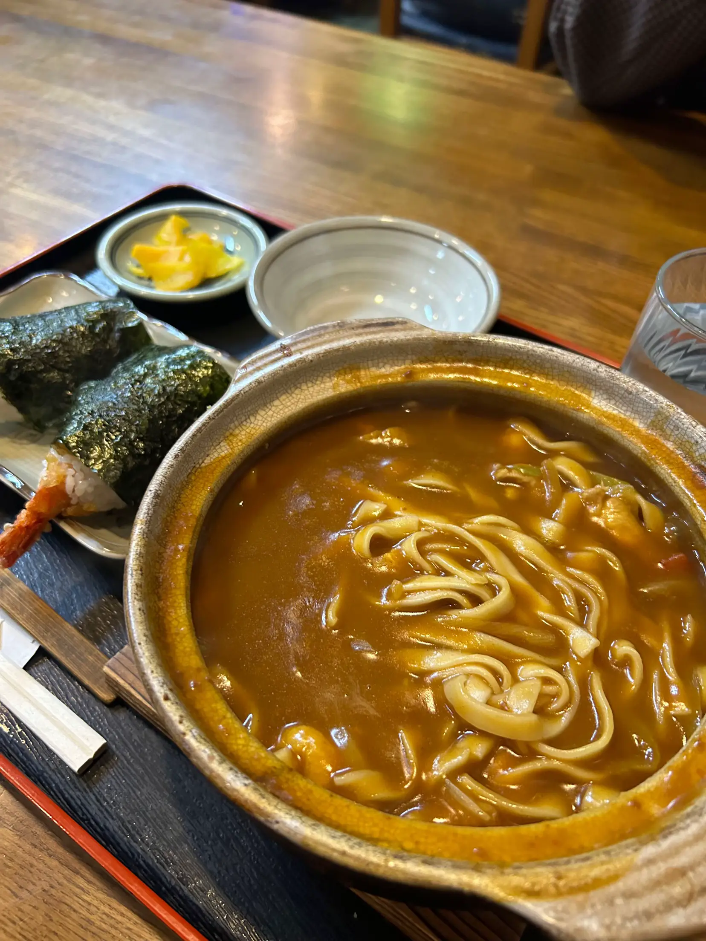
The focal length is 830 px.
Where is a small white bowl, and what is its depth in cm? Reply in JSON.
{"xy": [372, 278], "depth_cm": 47.0}
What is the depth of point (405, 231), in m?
0.464
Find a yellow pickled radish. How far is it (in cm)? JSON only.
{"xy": [182, 258], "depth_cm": 45.4}
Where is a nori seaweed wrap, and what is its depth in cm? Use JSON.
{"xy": [139, 414], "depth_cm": 35.8}
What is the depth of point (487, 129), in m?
0.600
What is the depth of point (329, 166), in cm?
55.8
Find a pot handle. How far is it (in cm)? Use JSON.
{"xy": [314, 340], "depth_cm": 30.5}
